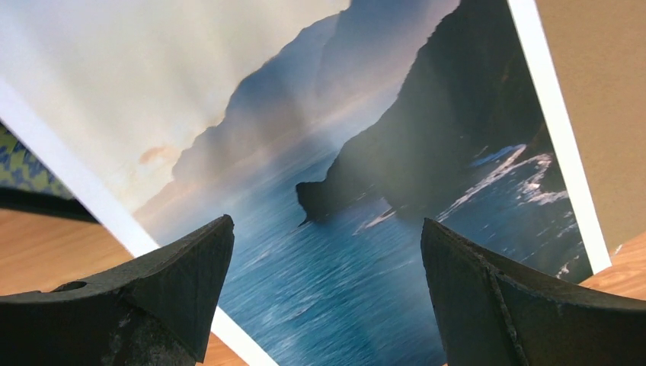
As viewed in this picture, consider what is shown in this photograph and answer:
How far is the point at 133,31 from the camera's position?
17.1 cm

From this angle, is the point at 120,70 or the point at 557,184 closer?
the point at 120,70

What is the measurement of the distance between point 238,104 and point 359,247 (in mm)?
128

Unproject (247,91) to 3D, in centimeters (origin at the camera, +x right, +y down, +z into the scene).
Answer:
(-4.7, -5.5, 19.0)

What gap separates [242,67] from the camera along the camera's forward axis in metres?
0.186

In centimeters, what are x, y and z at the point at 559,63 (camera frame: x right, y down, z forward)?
(15.7, -8.3, 22.2)

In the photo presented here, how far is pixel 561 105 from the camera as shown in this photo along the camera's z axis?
0.233 m

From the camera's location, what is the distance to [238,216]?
0.701 ft

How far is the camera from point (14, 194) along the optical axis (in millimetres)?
205

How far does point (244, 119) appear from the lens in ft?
0.640

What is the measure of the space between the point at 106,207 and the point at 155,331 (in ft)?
0.481

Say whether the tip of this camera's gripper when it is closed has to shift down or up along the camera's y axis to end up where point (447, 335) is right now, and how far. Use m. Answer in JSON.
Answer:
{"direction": "down", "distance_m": 0.036}

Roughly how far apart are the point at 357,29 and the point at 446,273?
145 mm

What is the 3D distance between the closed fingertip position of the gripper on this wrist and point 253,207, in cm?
8.0

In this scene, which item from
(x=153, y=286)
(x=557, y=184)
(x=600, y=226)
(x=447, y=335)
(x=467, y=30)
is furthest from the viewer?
(x=600, y=226)

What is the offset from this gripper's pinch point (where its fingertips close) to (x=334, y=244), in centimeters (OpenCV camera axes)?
(0.5, 2.4, 8.5)

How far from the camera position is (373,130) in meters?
0.213

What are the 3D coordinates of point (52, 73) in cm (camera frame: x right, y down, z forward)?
(-14.6, -5.9, 17.1)

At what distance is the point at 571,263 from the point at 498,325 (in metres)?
0.264

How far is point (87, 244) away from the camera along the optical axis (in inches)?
10.20

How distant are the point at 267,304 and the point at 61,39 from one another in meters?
0.200

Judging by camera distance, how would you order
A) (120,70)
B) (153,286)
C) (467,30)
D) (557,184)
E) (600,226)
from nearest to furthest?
(153,286)
(120,70)
(467,30)
(557,184)
(600,226)

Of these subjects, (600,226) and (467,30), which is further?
(600,226)

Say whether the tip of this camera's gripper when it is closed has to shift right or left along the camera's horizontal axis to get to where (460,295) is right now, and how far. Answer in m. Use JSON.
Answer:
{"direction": "right", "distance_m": 0.043}

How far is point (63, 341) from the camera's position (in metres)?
0.055

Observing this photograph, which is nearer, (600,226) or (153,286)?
(153,286)

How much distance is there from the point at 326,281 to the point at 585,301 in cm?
19.4
